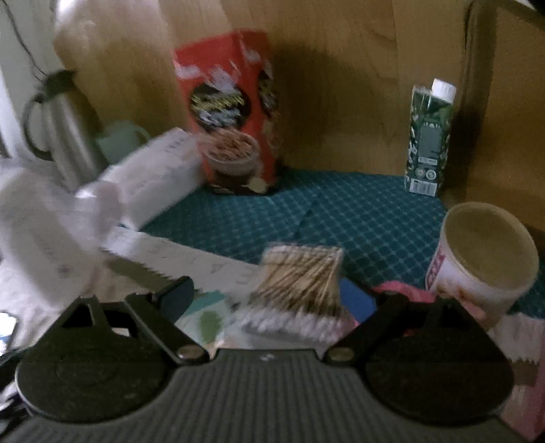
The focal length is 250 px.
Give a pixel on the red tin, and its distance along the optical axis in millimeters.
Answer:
(227, 112), 239 millimeters

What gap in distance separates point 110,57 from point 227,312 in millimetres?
502

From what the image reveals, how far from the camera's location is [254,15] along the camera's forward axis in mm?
245

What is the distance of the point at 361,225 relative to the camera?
22.7 centimetres

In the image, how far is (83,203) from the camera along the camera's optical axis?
194mm

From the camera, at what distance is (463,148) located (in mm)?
238

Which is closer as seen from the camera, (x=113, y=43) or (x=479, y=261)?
(x=479, y=261)

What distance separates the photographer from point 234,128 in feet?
0.817

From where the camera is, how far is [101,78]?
390mm

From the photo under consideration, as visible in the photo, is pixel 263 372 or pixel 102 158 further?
pixel 102 158

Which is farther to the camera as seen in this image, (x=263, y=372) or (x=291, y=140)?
(x=291, y=140)

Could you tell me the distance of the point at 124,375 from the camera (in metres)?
0.042

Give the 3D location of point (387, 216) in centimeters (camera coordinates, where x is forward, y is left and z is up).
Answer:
(22.9, -12.2, 0.1)

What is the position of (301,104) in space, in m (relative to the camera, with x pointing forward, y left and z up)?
(0.308, -0.049, 0.149)

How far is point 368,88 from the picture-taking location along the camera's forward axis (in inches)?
10.24

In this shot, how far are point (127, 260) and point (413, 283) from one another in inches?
10.68

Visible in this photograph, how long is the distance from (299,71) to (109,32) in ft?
1.237

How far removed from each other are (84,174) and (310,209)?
42.7cm
